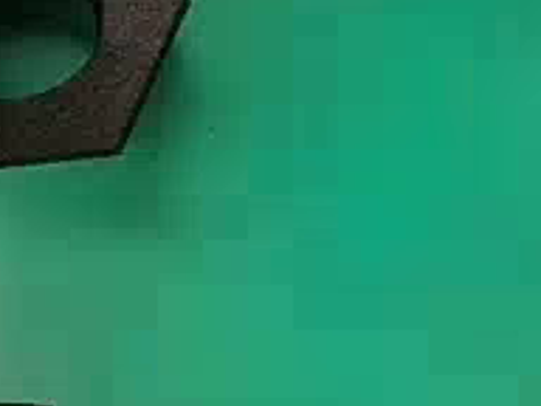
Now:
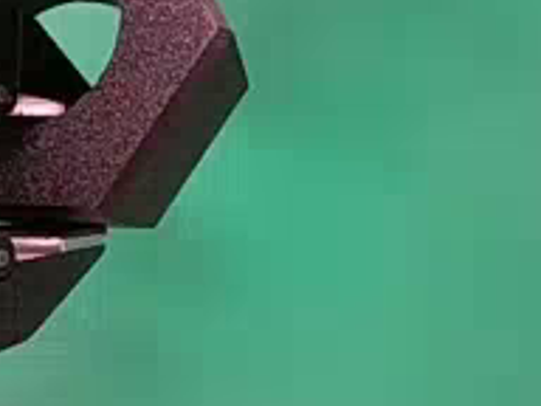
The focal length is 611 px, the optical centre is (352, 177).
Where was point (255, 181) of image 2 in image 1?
[420, 24]
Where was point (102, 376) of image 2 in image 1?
[279, 292]
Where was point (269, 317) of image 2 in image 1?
[460, 196]
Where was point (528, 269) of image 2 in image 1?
out of view
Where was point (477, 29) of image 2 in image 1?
out of view
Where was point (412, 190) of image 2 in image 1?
out of view
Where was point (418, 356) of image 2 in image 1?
out of view
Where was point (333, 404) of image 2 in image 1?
out of view
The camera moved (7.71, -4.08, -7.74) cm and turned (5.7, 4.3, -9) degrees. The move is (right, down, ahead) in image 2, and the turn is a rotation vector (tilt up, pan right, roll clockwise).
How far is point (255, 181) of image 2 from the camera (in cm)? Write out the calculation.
Same point in image 1: (420, 24)
Lens distortion: small
Corrected for the turn = (420, 24) rotated by (-5.7, -4.3, 9) degrees = (391, 96)
Shift in x = 391 - 255 = 136 px
Pixels from centre = 391 - 352 = 39 px
Depth = (focal length * move right - pixels from centre * move ahead) / shift = (611 * 7.71 - 39 * (-7.74)) / 136 = (4710.81 - (-301.86)) / 136 = 5012.67 / 136 = 36.9 cm
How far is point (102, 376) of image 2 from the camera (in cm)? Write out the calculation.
Same point in image 1: (279, 292)
Lens distortion: small
Corrected for the turn = (279, 292) rotated by (-5.7, -4.3, 9) degrees = (207, 341)
Shift in x = 207 - 102 = 105 px
Pixels from centre = 207 - 352 = -145 px
Depth = (focal length * move right - pixels from centre * move ahead) / shift = (611 * 7.71 - (-145) * (-7.74)) / 105 = (4710.81 - 1122.3) / 105 = 3588.51 / 105 = 34.2 cm
